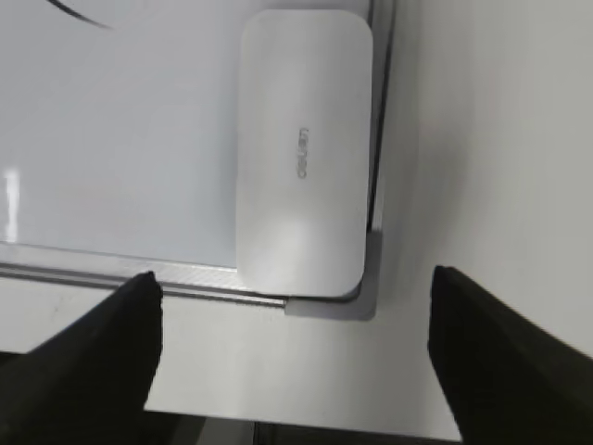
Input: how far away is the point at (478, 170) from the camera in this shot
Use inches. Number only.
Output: 9.6
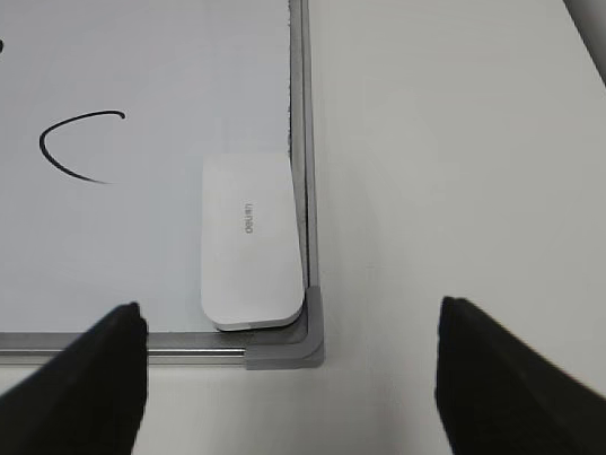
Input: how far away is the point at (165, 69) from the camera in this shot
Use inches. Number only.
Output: 18.9
